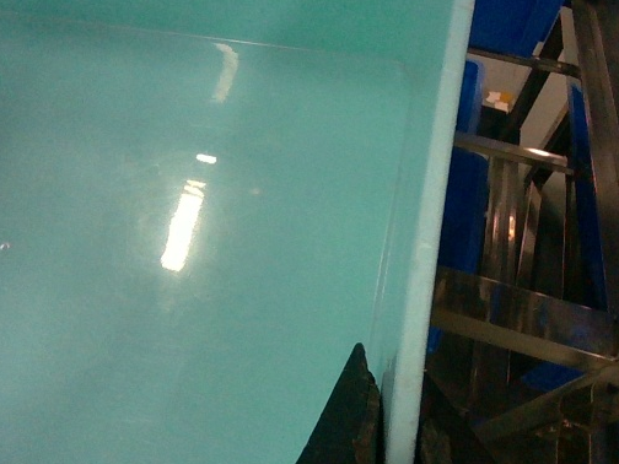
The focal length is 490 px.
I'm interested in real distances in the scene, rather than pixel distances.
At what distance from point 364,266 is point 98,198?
108 millimetres

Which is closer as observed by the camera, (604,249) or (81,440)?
(81,440)

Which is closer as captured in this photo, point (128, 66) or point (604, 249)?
point (128, 66)

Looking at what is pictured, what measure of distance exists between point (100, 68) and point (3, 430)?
0.147 m

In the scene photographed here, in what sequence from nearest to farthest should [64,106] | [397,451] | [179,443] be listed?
[397,451] → [179,443] → [64,106]

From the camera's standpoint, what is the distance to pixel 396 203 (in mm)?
178

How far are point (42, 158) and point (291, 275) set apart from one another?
115 mm

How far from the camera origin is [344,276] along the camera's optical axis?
179 mm

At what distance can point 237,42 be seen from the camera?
215 mm

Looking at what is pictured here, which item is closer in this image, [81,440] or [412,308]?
[412,308]

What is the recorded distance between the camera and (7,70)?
22.2cm

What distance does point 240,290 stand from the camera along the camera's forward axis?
0.180 metres

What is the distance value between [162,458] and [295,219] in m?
0.094

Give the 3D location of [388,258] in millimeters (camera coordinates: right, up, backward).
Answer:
(28, -9, -171)

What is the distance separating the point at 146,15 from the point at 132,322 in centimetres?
13.0

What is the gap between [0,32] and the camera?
22.8cm

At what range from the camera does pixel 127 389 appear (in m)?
0.172

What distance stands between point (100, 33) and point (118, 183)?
0.243 feet

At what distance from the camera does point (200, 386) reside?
170 mm

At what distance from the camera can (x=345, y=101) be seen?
202 millimetres

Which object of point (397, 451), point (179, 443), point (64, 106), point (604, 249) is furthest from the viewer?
point (604, 249)

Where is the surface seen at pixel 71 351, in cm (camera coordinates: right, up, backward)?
(-8.5, -4.3, -17.9)

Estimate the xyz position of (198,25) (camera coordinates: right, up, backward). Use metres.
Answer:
(-0.047, 0.088, -0.213)
